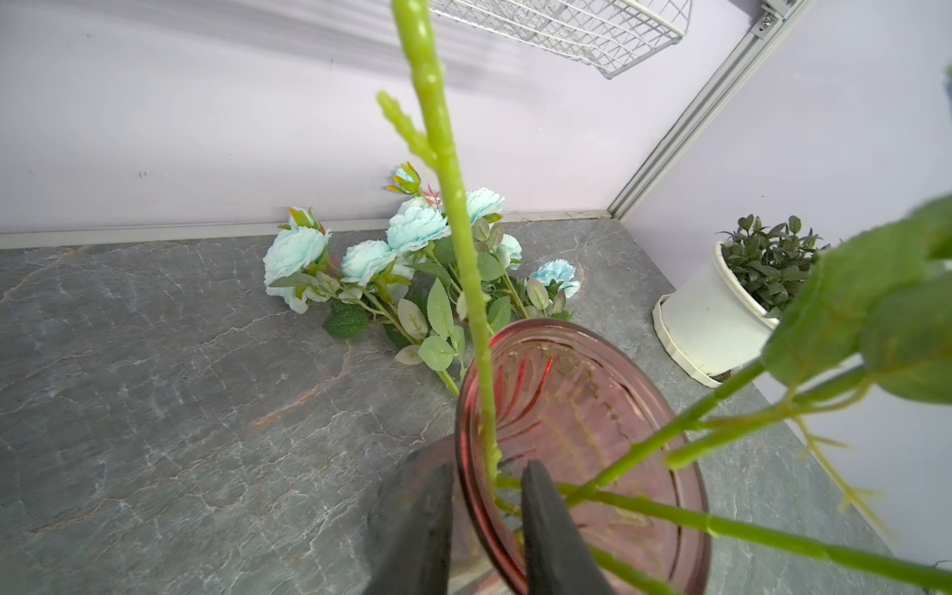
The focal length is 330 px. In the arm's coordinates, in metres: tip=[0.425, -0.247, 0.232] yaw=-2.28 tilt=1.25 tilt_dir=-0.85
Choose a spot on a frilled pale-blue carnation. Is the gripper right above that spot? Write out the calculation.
Frilled pale-blue carnation: pixel (368, 257)
Spot straight below the gripper: (478, 483)
Offset right in the picture ≈ -0.057 m
Offset up in the picture ≈ 0.225 m
Picture right, in the arm's axes = (cos(yaw), sin(yaw)) = (cos(-2.28), sin(-2.28)) = (-0.651, -0.759)
Picture up, in the arm's axes = (-sin(yaw), cos(yaw)) = (0.759, -0.651)
Move = offset right × picture right + offset up × picture up = -0.057 × (-0.651, -0.759) + 0.225 × (0.759, -0.651) = (0.208, -0.103) m
Target = tip + move = (0.425, -0.247) + (0.208, -0.103) = (0.633, -0.350) m
Distance to move = √(0.208² + (-0.103)²) = 0.232 m
Lined up (within 0.02 m)? 0.232 ≥ 0.02, so no
